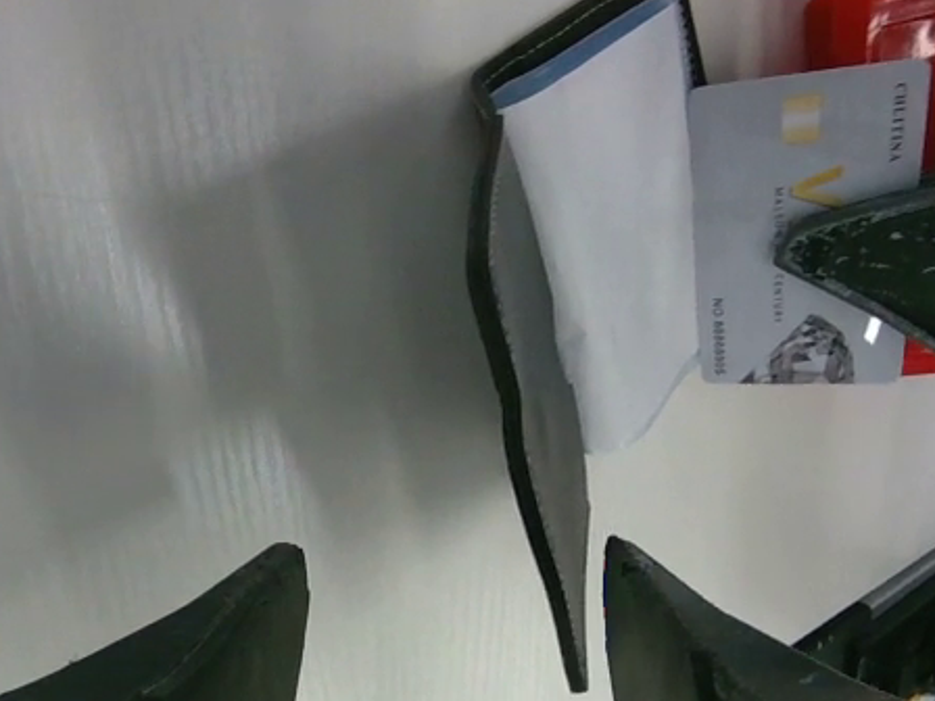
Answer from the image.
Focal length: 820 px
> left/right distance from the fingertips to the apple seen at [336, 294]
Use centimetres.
apple not found
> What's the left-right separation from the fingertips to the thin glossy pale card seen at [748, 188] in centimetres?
7.7 centimeters to the right
